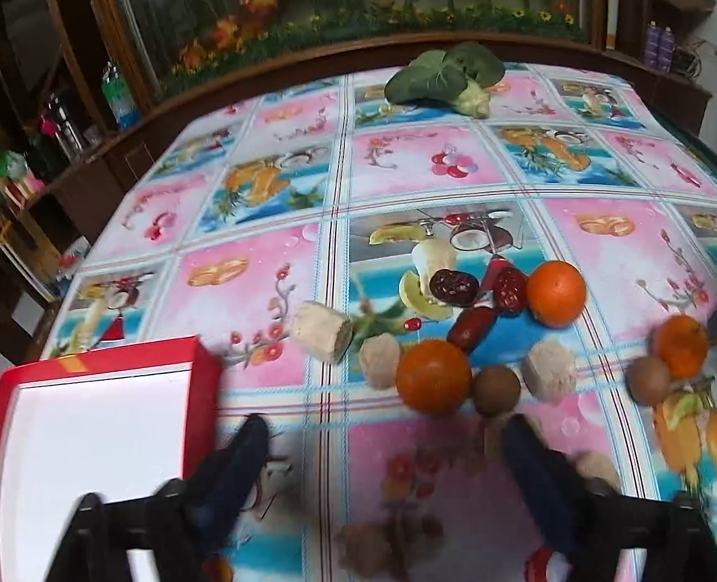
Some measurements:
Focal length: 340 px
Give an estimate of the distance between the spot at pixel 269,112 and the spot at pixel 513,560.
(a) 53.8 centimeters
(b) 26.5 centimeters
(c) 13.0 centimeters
a

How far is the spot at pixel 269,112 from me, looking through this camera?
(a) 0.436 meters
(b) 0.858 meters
a

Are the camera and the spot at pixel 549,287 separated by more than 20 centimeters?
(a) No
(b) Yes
a

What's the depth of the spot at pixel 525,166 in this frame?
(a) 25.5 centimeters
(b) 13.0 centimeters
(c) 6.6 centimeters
a

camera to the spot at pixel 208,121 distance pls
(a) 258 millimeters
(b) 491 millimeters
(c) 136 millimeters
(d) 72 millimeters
b

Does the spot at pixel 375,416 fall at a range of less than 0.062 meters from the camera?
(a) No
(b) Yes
a

